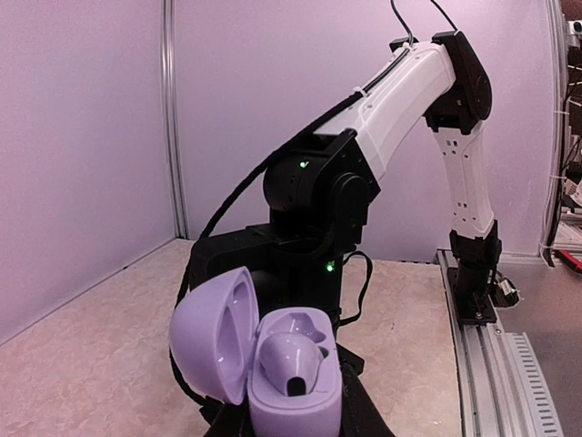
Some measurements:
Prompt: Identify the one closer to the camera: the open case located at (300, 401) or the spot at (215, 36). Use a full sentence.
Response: Comparing how far the open case located at (300, 401) and the spot at (215, 36) are from the camera, the nearer is the open case located at (300, 401).

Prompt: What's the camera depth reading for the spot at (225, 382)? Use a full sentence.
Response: The distance from the camera to the spot at (225, 382) is 6.0 cm.

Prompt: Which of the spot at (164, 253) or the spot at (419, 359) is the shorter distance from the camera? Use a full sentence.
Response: Between the spot at (164, 253) and the spot at (419, 359), the lens is nearest to the spot at (419, 359).

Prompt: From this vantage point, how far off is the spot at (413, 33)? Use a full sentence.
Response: The depth of the spot at (413, 33) is 61.2 cm.

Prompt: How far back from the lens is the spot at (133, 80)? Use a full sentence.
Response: The distance between the camera and the spot at (133, 80) comes out to 71.3 cm.

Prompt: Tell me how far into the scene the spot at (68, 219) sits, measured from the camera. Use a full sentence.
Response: The spot at (68, 219) sits 57.9 cm from the camera.

